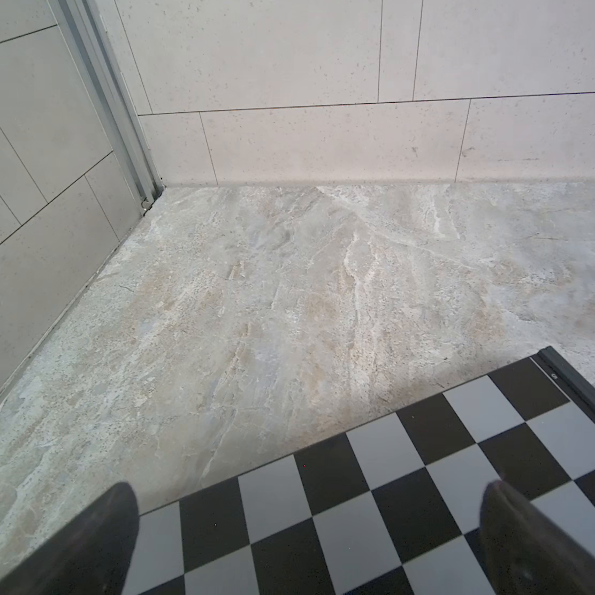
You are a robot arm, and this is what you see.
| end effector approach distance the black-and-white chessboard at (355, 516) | 1.1 inches |
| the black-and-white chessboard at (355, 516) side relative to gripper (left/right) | right |
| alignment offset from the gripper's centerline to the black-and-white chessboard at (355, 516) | 0.6 inches right / 2.3 inches down |
